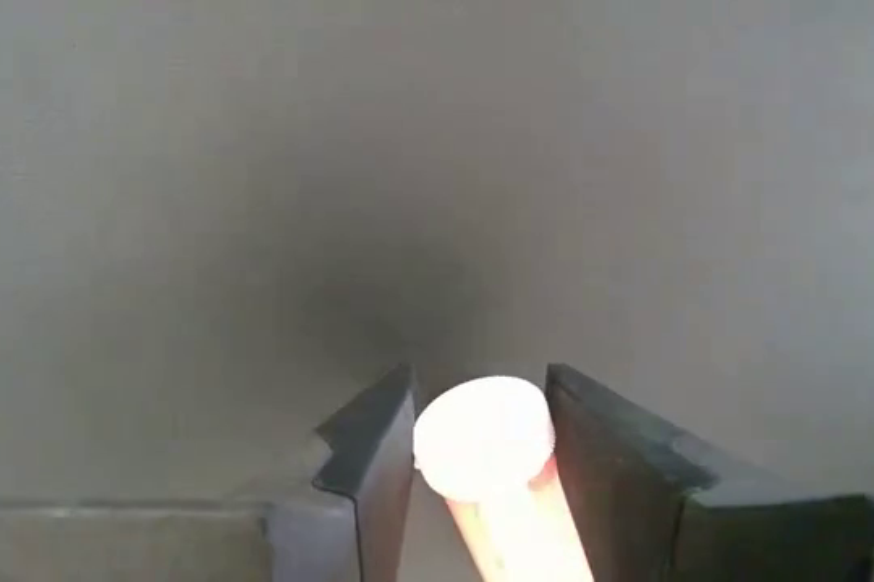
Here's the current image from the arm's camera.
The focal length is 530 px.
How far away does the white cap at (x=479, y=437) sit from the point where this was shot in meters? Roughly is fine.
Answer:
0.10
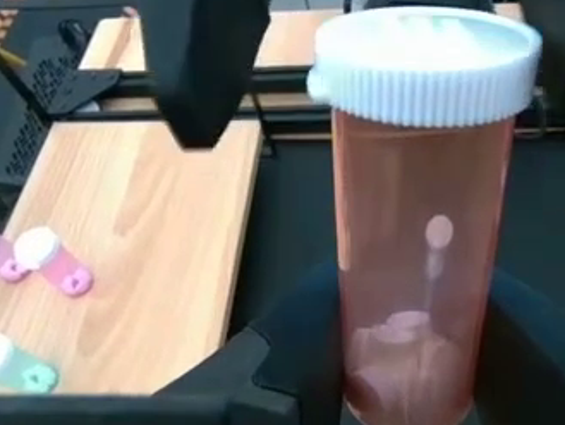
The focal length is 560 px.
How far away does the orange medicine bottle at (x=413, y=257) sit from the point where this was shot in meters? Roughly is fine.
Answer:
0.07
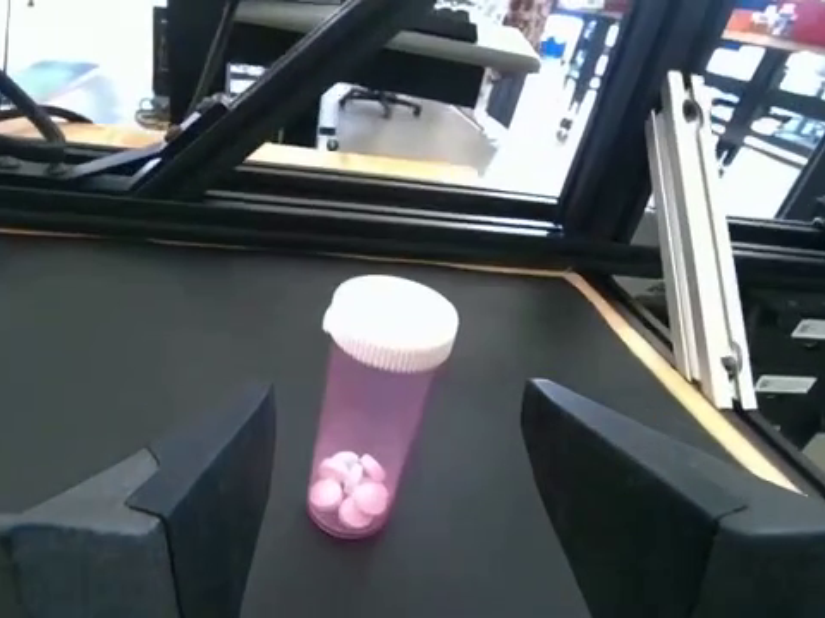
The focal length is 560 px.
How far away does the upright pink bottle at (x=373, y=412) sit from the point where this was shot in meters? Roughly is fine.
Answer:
0.12
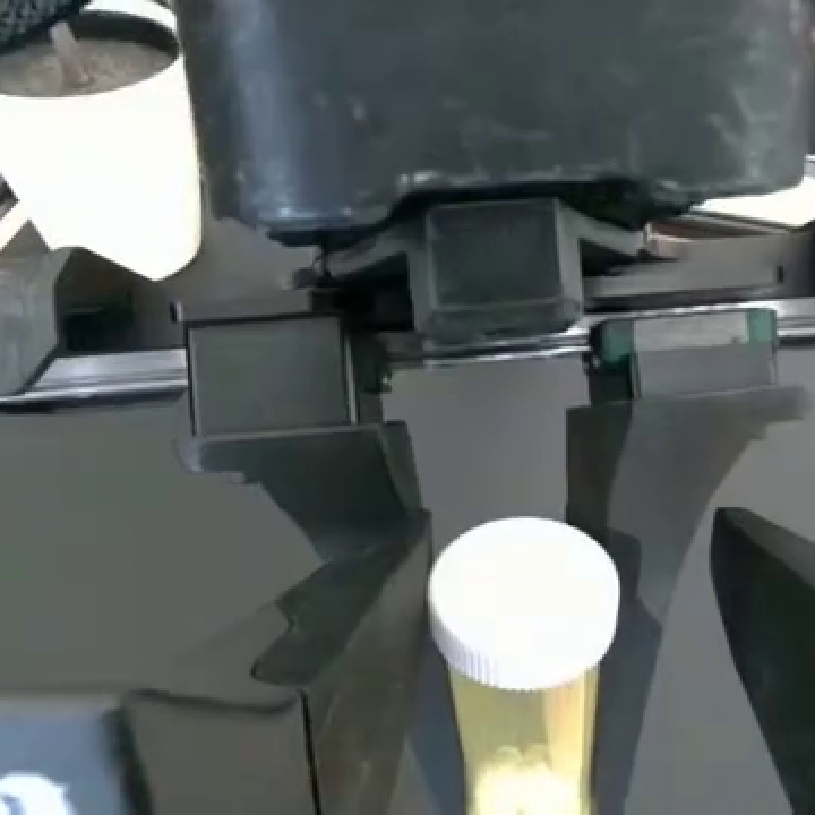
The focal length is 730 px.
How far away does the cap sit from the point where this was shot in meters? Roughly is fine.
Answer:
0.10
